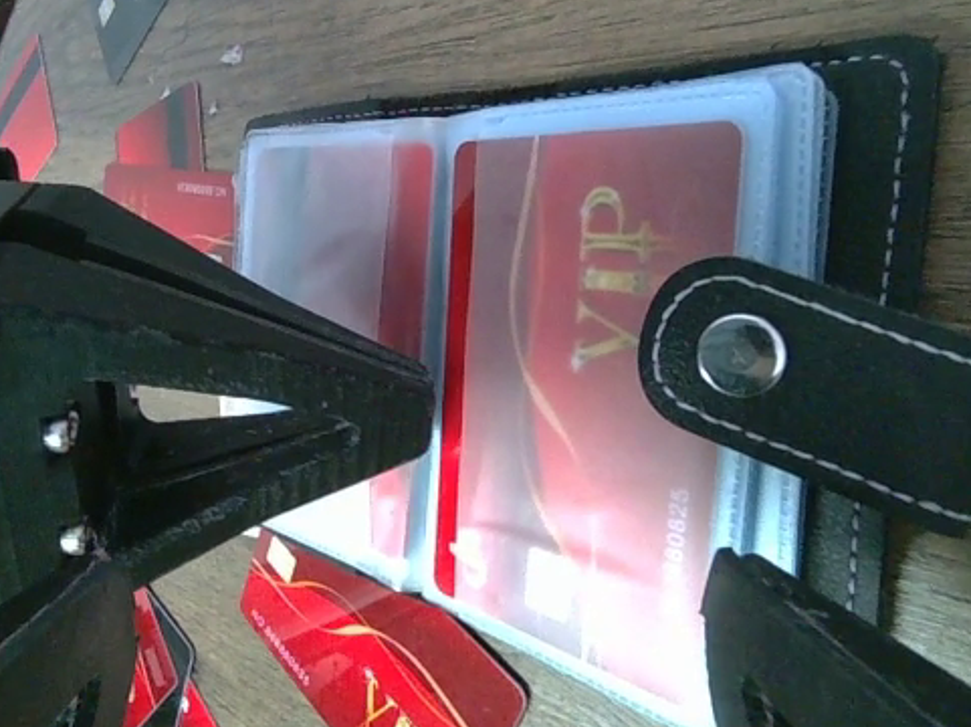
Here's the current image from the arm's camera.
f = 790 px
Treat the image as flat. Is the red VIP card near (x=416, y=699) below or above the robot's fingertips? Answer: Below.
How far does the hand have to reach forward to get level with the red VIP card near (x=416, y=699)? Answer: 4.8cm.
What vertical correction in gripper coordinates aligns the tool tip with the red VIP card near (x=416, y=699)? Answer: Down 7.7cm.
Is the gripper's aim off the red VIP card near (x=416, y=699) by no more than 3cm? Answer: No.
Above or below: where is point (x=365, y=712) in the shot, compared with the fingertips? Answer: Below.
